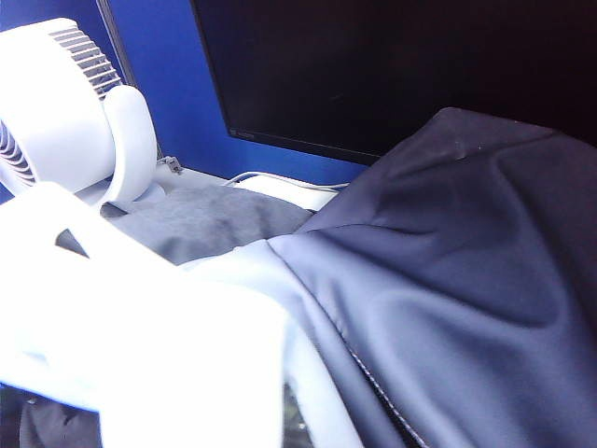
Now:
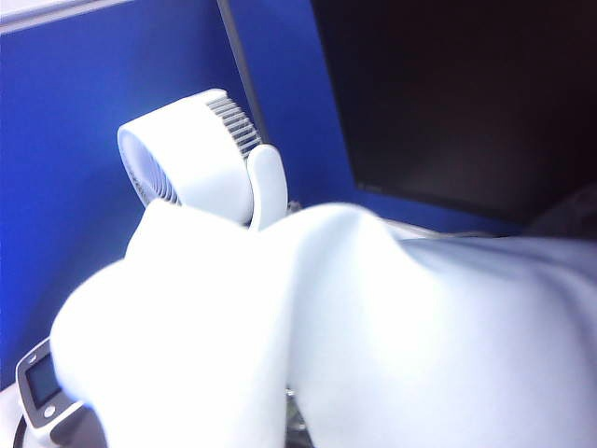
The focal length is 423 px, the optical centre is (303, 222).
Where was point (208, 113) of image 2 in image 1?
[54, 46]
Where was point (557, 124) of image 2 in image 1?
[414, 64]
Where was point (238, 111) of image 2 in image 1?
[91, 45]
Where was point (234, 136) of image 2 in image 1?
[87, 73]
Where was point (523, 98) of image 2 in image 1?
[384, 35]
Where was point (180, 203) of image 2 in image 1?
[20, 150]
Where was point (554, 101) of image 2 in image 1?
[412, 39]
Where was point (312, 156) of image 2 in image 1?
[187, 106]
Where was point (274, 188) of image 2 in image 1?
[140, 136]
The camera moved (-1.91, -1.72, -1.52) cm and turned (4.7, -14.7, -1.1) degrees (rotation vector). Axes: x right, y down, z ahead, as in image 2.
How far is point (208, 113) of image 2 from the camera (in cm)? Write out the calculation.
Same point in image 1: (54, 46)
Lens distortion: small
Without the rotation = (54, 46) rotated by (-4.7, 14.7, 1.1) degrees = (191, 98)
Shift in x = 191 − 208 = -17 px
Pixels from centre = 191 − 303 = -112 px
Depth = (focal length × move right − pixels from centre × move ahead) ÷ shift = (423 × (-1.91) − (-112) × (-1.52)) ÷ (-17) = (-807.93 − 170.24) ÷ (-17) = -978.17 ÷ (-17) = 57.5 cm
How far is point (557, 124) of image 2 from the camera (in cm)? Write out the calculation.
Same point in image 1: (414, 64)
Lens distortion: small
Without the rotation = (414, 64) rotated by (-4.7, 14.7, 1.1) degrees = (539, 91)
Shift in y = 91 − 124 = -33 px
Pixels from centre = 91 − 222 = -131 px
Depth = (focal length × move down − pixels from centre × move ahead) ÷ shift = (423 × (-1.72) − (-131) × (-1.52)) ÷ (-33) = (-727.56 − 199.12) ÷ (-33) = -926.68 ÷ (-33) = 28.1 cm
